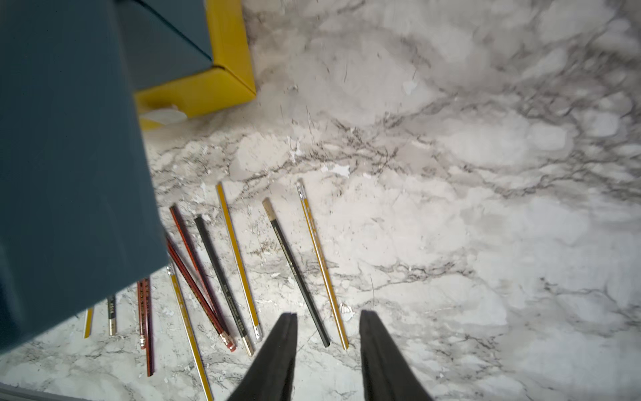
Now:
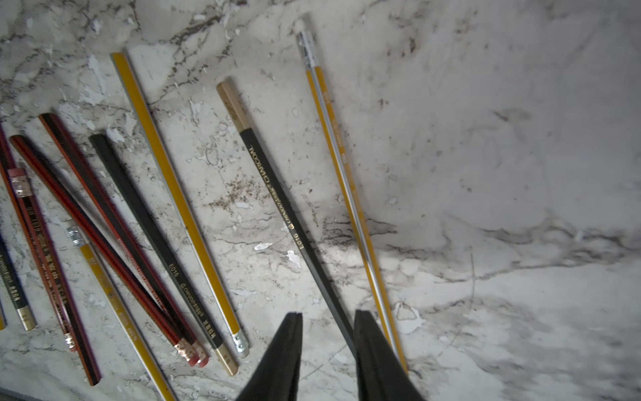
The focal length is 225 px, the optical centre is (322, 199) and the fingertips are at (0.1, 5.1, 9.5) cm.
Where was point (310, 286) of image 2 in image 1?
[298, 296]
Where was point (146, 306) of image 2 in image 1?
[207, 311]
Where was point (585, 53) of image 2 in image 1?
[397, 200]
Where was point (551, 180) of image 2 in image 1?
[395, 245]
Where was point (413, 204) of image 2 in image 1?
[345, 254]
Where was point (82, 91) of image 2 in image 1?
[194, 196]
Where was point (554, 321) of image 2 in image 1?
[408, 310]
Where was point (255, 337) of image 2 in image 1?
[266, 329]
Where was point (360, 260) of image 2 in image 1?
[323, 281]
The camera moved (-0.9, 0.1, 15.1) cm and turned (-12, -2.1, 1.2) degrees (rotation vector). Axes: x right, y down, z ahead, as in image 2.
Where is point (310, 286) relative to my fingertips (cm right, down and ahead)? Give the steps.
In image 1: (298, 296)
Lens distortion: small, but non-square pixels can throw off triangulation
Depth ≈ 13.8 cm
Right of the camera ≈ -0.7 cm
Down from the camera ≈ 5.0 cm
Offset = (right, down, depth) - fingertips = (-0.7, 5.0, 13.8) - (0.1, 5.1, 9.5) = (-0.8, -0.1, 4.3) cm
Would the fingertips close on that exact spot? no
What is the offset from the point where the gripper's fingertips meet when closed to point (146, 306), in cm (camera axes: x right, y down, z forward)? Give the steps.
In image 1: (207, 311)
Lens distortion: small
Without the rotation = (207, 311) rotated by (12, 2.1, -1.2) degrees = (227, 258)
Parallax in x = 227 - 146 = 81 px
Pixels from centre = 227 - 322 = -95 px
Depth = (focal length · move right - pixels from centre · move ahead) / parallax = (225 · (-0.9) - (-95) · 15.1) / 81 = (-202.5 - (-1434.5)) / 81 = 1232 / 81 = 15.2 cm
Right of the camera ≈ -11.9 cm
Down from the camera ≈ 6.8 cm
Offset = (right, down, depth) - fingertips = (-11.9, 6.8, 15.2) - (0.1, 5.1, 9.5) = (-12.0, 1.7, 5.7) cm
Would the fingertips close on that exact spot? no
